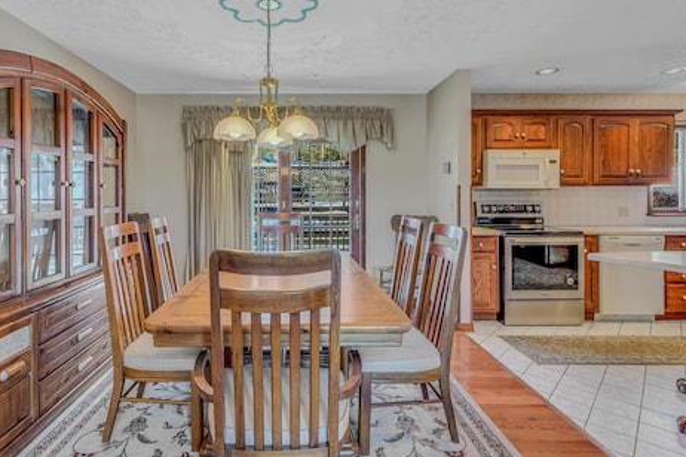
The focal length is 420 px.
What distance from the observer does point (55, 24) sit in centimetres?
237

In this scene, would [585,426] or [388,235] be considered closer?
[585,426]

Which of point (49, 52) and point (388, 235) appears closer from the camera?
point (49, 52)

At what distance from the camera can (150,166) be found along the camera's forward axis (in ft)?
14.3

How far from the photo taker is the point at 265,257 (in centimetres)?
123

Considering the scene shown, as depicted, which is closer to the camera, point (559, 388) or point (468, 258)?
point (559, 388)

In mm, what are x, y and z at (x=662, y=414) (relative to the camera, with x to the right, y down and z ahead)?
(1814, 1057, 2736)

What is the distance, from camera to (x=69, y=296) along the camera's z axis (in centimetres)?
233

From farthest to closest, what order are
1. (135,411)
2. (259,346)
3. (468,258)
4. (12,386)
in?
(468,258) → (135,411) → (12,386) → (259,346)

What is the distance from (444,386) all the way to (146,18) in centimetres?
267

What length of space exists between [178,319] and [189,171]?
311 cm

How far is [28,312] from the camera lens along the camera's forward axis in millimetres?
1963

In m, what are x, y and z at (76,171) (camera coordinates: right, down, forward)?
(-1.84, -0.39, 2.63)

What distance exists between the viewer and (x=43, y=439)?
6.68 ft

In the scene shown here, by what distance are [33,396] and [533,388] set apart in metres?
2.98

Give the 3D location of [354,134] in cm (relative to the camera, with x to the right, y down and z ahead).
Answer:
(10, -104, 451)

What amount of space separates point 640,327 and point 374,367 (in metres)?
3.64

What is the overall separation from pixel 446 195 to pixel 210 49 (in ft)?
8.41

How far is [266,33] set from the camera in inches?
104

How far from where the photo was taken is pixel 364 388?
1.97 m

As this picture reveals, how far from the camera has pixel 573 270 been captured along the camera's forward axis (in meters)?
4.38

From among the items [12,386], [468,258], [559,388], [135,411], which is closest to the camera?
[12,386]

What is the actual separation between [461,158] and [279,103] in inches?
78.2
